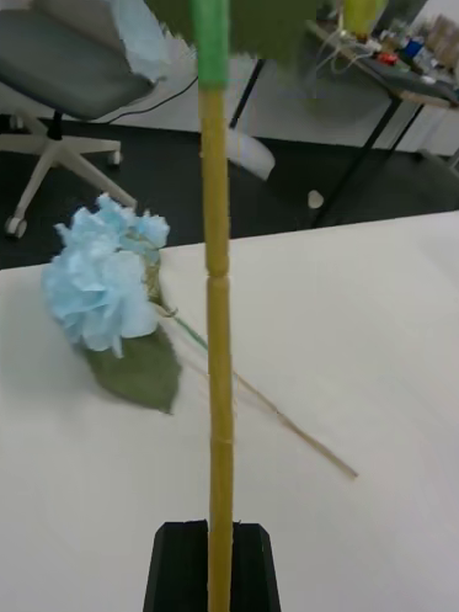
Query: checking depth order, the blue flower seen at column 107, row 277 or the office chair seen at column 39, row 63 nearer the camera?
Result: The blue flower
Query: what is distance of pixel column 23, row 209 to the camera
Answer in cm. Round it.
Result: 143 cm
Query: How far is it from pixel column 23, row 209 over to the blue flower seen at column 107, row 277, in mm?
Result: 1260 mm
